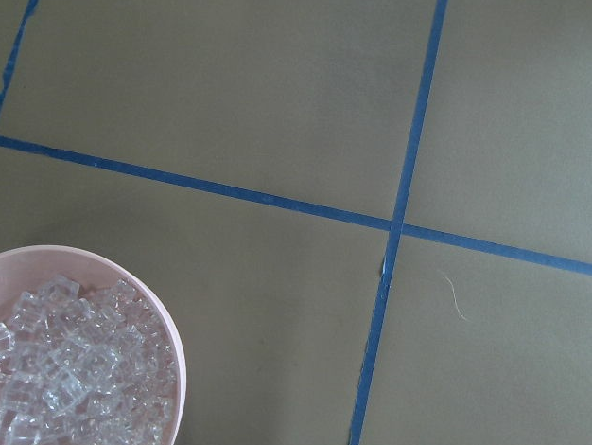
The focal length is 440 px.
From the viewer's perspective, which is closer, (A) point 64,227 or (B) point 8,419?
(B) point 8,419

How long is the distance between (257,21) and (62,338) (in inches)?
13.27

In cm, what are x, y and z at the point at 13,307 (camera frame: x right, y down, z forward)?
(-23.2, 7.0, 36.1)

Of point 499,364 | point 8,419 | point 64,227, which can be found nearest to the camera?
point 8,419

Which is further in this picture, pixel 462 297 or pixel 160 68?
pixel 160 68

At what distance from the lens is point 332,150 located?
41.1cm

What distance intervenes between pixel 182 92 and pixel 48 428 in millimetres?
309

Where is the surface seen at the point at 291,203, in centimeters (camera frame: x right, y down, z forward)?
(-0.4, -1.8, 40.6)

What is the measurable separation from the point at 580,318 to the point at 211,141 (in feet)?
1.22

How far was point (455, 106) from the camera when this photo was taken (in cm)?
41.3

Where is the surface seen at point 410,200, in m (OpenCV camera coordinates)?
(0.106, -0.021, 0.402)

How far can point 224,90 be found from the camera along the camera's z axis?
0.42 meters

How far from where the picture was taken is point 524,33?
42.1 centimetres

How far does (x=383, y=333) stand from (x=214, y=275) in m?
0.16

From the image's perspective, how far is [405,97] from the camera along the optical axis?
416 millimetres

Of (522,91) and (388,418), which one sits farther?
(522,91)

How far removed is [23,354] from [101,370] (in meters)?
0.07

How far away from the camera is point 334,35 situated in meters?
0.43

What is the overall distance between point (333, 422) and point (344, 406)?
0.02 metres

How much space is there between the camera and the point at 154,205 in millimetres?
410

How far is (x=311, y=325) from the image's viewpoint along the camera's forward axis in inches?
15.35

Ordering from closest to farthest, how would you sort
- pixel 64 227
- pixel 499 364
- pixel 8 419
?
1. pixel 8 419
2. pixel 499 364
3. pixel 64 227

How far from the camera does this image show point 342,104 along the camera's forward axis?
1.368 ft
